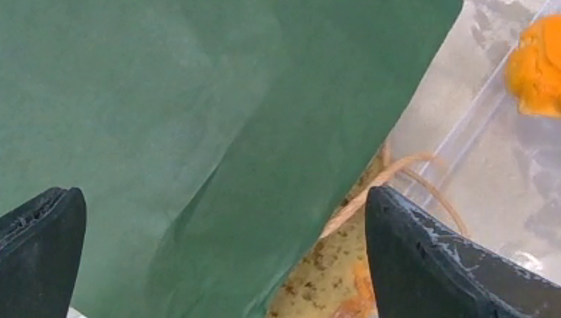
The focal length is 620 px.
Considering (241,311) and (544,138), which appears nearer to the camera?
(241,311)

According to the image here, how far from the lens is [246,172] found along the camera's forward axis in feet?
0.750

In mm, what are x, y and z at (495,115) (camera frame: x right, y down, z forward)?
(133, -28, 387)

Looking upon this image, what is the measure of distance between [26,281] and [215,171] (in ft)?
0.387

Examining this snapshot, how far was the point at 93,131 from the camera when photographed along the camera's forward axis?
216 millimetres

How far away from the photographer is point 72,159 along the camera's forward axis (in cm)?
21.3

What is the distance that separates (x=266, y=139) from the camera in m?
0.233

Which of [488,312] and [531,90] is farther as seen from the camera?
[531,90]

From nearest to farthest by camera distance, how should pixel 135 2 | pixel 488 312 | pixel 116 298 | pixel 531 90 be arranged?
pixel 488 312, pixel 116 298, pixel 135 2, pixel 531 90

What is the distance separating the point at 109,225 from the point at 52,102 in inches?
1.90

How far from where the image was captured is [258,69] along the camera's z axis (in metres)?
0.238

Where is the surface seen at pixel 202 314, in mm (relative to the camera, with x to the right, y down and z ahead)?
(-27, 52, 215)

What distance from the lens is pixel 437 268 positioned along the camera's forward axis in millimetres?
98

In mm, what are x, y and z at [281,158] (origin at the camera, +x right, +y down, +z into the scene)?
(0, -1, 234)

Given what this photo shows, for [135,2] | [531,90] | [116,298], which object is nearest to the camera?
[116,298]

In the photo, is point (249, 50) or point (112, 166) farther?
point (249, 50)

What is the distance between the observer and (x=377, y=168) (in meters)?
0.262

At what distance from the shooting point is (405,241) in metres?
0.117

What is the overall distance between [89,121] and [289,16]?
9.0 centimetres

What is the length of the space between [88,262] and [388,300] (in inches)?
4.63

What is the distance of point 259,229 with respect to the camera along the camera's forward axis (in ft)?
0.745

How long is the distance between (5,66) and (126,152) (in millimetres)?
53

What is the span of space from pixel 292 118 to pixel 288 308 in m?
0.095
